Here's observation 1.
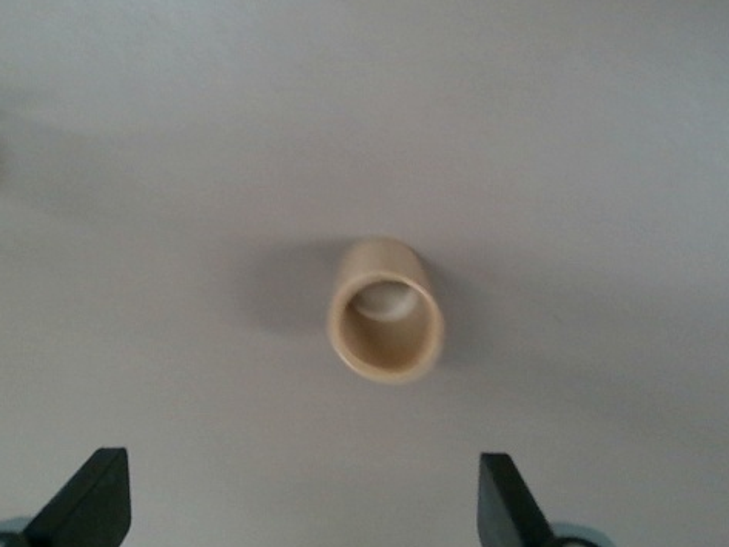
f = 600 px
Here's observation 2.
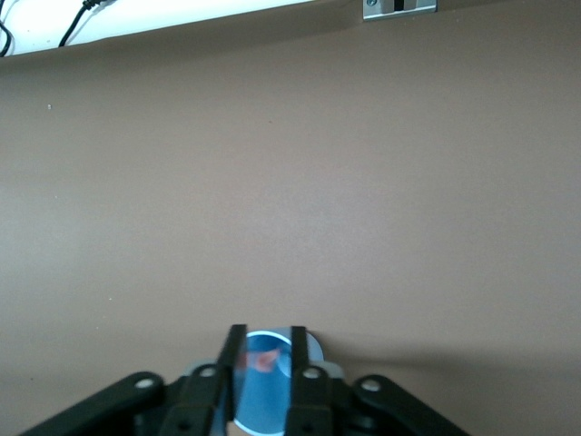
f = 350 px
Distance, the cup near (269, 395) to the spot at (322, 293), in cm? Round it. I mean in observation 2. 11 cm
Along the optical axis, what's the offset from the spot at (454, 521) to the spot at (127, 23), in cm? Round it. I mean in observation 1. -14 cm
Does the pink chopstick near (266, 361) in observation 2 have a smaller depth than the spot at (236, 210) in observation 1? yes
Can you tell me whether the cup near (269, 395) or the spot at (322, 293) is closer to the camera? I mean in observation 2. the cup near (269, 395)
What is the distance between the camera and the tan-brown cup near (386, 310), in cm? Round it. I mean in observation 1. 54 cm
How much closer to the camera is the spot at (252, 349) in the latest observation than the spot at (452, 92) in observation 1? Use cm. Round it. 19 cm
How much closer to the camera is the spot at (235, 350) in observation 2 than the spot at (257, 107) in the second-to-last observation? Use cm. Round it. 37 cm
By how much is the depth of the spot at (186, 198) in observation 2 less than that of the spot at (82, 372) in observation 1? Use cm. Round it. 13 cm
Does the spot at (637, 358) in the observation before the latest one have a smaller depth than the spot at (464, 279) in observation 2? no
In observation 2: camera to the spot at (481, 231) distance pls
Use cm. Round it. 34 cm
